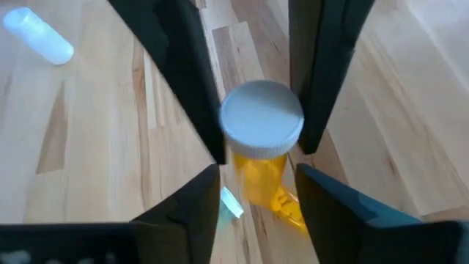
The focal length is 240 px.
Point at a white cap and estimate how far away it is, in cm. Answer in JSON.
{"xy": [261, 112], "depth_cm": 7.7}
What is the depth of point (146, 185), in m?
0.225
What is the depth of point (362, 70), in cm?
24.0
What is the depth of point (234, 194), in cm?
20.9
